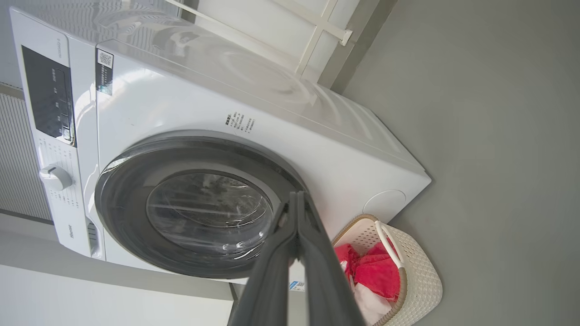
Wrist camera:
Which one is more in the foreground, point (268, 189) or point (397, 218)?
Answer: point (268, 189)
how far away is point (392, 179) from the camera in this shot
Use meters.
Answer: 0.503 metres
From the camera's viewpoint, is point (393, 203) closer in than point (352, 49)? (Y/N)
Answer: Y
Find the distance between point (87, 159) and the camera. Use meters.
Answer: 0.410 metres
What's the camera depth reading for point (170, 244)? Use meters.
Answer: 0.566 metres
